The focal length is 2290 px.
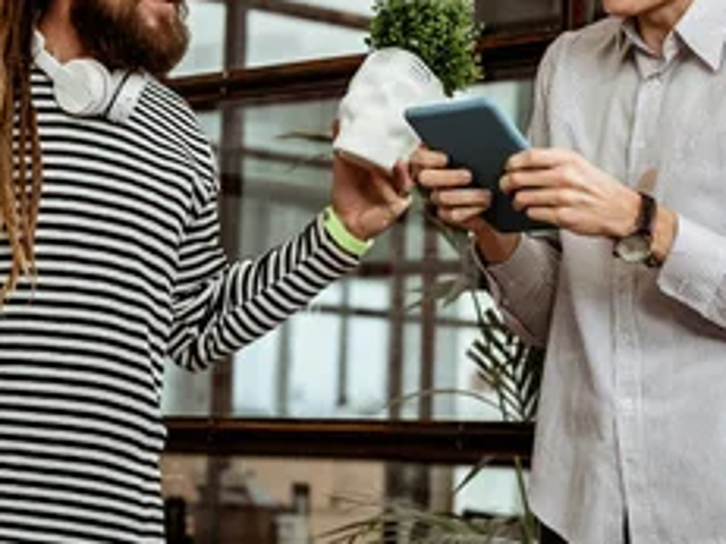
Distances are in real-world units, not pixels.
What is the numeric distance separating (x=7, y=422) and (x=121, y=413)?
0.44 feet

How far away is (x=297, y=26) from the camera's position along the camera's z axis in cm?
368

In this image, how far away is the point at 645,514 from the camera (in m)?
2.44

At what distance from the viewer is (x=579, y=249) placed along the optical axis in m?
2.54

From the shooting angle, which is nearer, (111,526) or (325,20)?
(111,526)

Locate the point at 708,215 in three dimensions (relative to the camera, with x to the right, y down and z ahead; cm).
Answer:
(36, -6, 245)

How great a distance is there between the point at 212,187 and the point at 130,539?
1.49 feet

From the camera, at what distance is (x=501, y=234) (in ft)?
8.33

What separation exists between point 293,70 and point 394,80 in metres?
1.14

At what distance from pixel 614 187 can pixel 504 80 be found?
107 centimetres

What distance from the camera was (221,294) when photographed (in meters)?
2.81

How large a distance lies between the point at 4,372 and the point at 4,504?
0.49 feet

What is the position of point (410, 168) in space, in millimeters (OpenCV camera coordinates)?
(51, -113, 2507)

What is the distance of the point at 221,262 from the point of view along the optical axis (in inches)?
113

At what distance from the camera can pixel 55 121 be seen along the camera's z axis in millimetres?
2700

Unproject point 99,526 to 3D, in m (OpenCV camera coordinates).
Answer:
(-0.30, 0.29, 2.62)

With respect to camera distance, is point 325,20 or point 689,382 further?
point 325,20

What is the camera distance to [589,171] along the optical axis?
2316mm

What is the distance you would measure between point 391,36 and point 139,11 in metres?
0.32

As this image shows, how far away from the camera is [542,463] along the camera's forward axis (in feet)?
8.38

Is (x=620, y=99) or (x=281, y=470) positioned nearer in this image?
(x=620, y=99)
